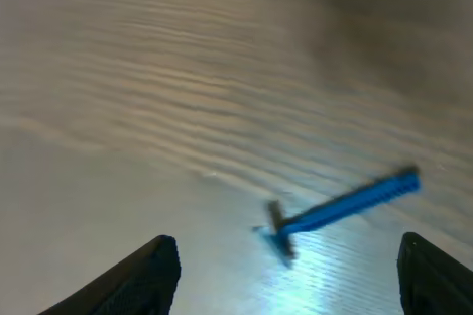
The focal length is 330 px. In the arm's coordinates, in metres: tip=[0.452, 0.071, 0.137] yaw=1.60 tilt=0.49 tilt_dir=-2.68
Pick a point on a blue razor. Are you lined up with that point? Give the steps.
Blue razor: pixel (343, 209)
Going straight down, the gripper lands at: (321, 179)
Error right in the picture ~ 0.015 m
Error up in the picture ~ -0.020 m
Picture right, in the arm's axes = (cos(yaw), sin(yaw)) = (cos(1.60), sin(1.60)) = (-0.029, 1.000)
Picture up, in the arm's axes = (-sin(yaw), cos(yaw)) = (-1.000, -0.029)
Move = error right * picture right + error up * picture up = 0.015 * (-0.029, 1.000) + (-0.020) * (-1.000, -0.029) = (0.020, 0.016) m
Goal = tip + move = (0.452, 0.071) + (0.020, 0.016) = (0.472, 0.087) m
Length of the move = sqrt(0.020**2 + 0.016**2) = 0.026 m
Lined up (within 0.02 m)? 0.026 >= 0.02, so no
